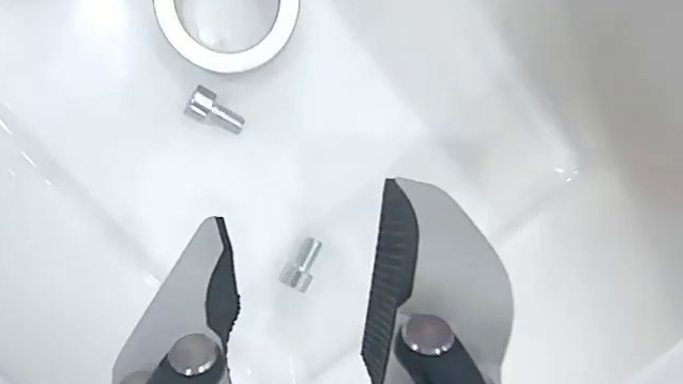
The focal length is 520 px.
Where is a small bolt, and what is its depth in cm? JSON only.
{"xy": [205, 110], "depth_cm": 20.4}
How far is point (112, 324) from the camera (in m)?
0.218
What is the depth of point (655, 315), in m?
0.142
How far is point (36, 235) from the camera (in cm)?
20.7
